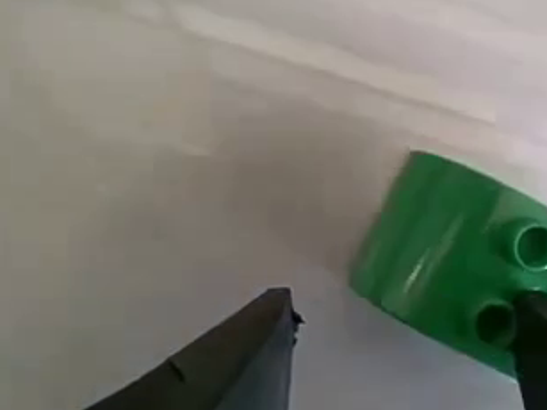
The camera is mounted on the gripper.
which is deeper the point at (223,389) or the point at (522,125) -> the point at (522,125)
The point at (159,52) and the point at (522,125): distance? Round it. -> 3 in
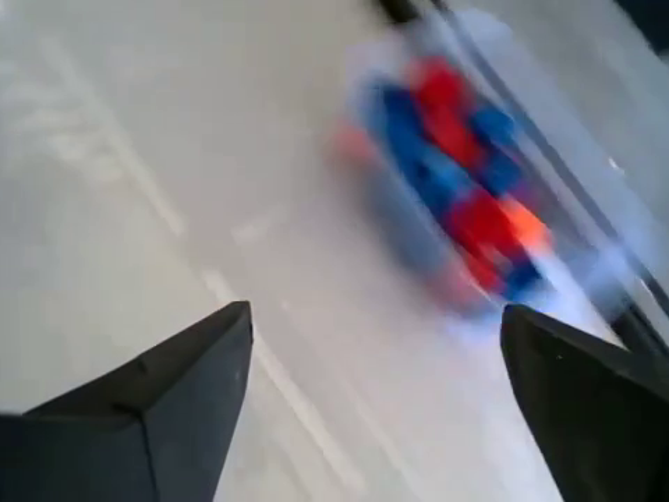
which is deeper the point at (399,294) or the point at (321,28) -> the point at (321,28)
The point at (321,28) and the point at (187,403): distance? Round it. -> 14 in
